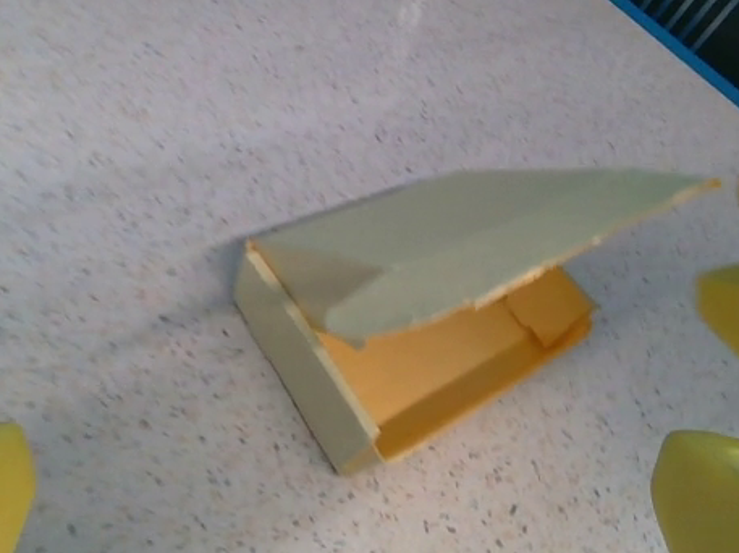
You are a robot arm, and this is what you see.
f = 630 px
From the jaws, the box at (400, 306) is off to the right as seen in the photo.
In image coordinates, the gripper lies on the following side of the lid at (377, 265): left.
